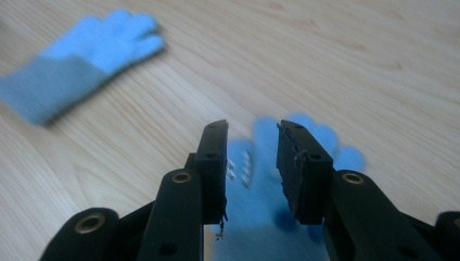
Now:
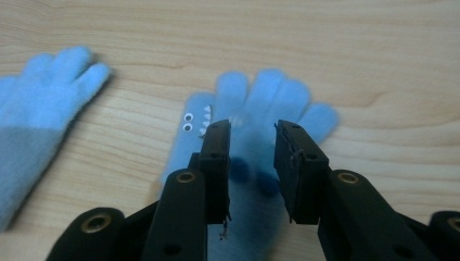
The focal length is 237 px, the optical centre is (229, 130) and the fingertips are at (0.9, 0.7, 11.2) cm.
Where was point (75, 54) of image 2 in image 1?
[145, 20]
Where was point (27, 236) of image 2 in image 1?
[56, 138]
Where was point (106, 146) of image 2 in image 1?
[134, 101]
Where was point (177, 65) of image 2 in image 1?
[214, 63]
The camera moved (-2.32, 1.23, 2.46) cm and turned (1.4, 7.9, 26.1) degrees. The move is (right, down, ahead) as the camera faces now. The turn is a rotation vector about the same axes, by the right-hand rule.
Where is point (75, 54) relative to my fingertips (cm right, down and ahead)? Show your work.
Match in image 1: (145, 20)
Lens distortion: small
Corrected for the turn = (145, 20) rotated by (-1.4, -7.9, -26.1) degrees = (66, 78)
Disparity in y = 78 - 54 = 24 px
Pixels from centre = 78 - 130 = -52 px
Depth = (focal length * move down - pixels from centre * move ahead) / disparity = (237 * 1.23 - (-52) * 2.46) / 24 = (291.51 - (-127.92)) / 24 = 419.43 / 24 = 17.5 cm
Right of the camera = (x - centre x) * depth / focal length = (75 - 229) * 17.5 / 237 = -11.4 cm
Down from the camera = (y - centre y) * depth / focal length = (54 - 130) * 17.5 / 237 = -5.6 cm
Offset = (right, down, depth) - fingertips = (-11.4, -5.6, 17.5) - (0.9, 0.7, 11.2) = (-12.3, -6.3, 6.3) cm
Between the fingers? no
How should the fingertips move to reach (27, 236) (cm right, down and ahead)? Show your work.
Match in image 1: (56, 138)
Lens distortion: small
Corrected for the turn = (56, 138) rotated by (-1.4, -7.9, -26.1) degrees = (26, 237)
Disparity in x = 26 - 27 = -1 px, too small to triangulate
Depth ≈ 12.9 cm
Right of the camera = (x - centre x) * depth / focal length = (27 - 229) * 12.9 / 237 = -11.0 cm
Down from the camera = (y - centre y) * depth / focal length = (236 - 130) * 12.9 / 237 = 5.8 cm
Offset = (right, down, depth) - fingertips = (-11.0, 5.8, 12.9) - (0.9, 0.7, 11.2) = (-11.9, 5.1, 1.7) cm
Between the fingers? no
